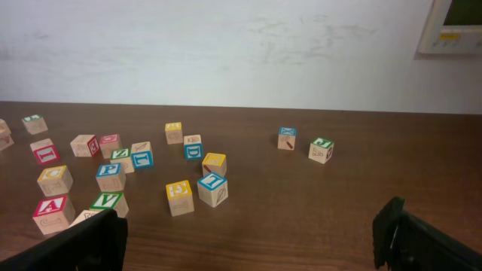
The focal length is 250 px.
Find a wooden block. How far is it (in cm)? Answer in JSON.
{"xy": [213, 183], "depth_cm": 33.4}
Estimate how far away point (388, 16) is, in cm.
50.3
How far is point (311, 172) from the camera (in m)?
0.404
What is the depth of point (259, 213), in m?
0.327
